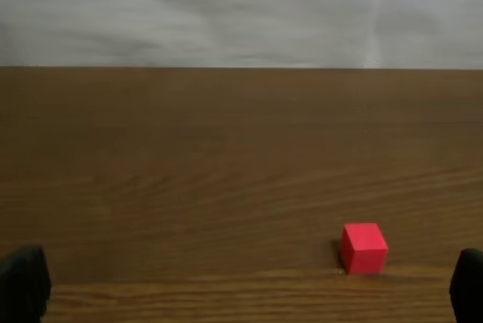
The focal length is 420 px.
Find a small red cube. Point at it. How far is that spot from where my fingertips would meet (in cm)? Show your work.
Where the fingertips would meet: pixel (245, 274), depth ≈ 9.6 cm
Small red cube: pixel (364, 248), depth ≈ 30.3 cm
Forward = object depth − fingertip depth = 30.3 − 9.6 = 20.7 cm
Right of the fingertips ≈ 8.7 cm
Down from the fingertips ≈ 5.8 cm
Straight-line distance = √(forward² + right² + down²) = √(20.7² + 8.7² + 5.8²) = 23.2 cm
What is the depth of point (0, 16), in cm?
57.5
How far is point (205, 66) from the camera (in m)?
0.646
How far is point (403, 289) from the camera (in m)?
0.303
